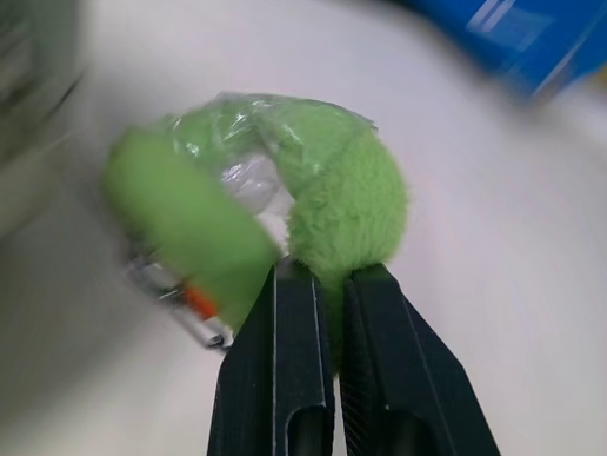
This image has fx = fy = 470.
Give me the depth of the point at (319,137). -> 9.7 cm.
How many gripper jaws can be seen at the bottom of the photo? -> Two
Between the point at (305,371) and the point at (258,183), what's closest to the camera? -> The point at (305,371).
Tell me how far into the scene the keychain at pixel (342,186) sits, measured from the camera. -> 9.1 cm.
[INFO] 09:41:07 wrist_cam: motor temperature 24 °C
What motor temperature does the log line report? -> The log line reports a motor temperature of 24 °C.
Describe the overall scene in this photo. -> A dark two-jawed gripper is holding a fuzzy green item that has some clear plastic and a metal clasp by it. It is above a pale, plain surface. A blurry blue object is in the top right corner, and something blurred and greyish is along the left edge.
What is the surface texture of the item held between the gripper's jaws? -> Soft and fuzzy
